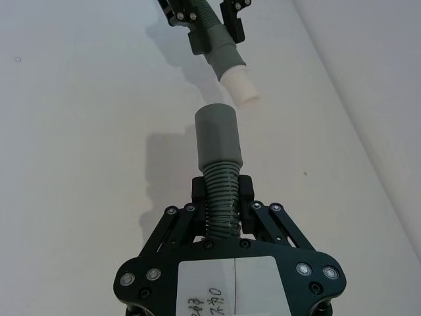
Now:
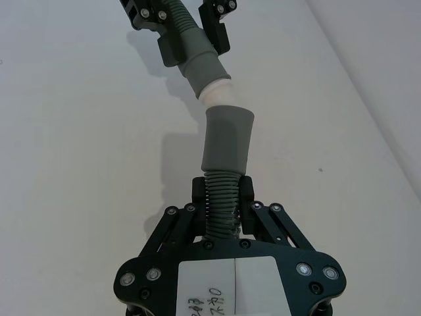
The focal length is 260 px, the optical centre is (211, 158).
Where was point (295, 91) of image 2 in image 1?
[286, 98]
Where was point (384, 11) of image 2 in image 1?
[370, 29]
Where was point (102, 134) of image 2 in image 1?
[109, 129]
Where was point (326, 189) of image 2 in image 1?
[309, 190]
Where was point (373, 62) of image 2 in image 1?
[358, 76]
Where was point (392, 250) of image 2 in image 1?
[364, 247]
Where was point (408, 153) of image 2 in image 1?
[385, 161]
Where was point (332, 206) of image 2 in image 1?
[314, 205]
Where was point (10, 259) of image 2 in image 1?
[25, 238]
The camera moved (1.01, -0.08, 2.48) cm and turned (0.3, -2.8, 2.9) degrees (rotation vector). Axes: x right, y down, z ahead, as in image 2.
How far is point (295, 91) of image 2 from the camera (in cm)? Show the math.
Match in image 1: (286, 98)
Lens distortion: small
Corrected for the turn = (286, 98) rotated by (-0.3, 2.8, -2.9) degrees = (297, 94)
Disparity in y = 94 − 91 = 3 px, too small to triangulate
Depth by eye ≈ 41.5 cm
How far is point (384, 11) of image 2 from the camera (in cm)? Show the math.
Match in image 1: (370, 29)
Lens distortion: small
Corrected for the turn = (370, 29) rotated by (-0.3, 2.8, -2.9) degrees = (381, 18)
Disparity in y = 18 − 11 = 7 px, too small to triangulate
Depth by eye ≈ 44.5 cm
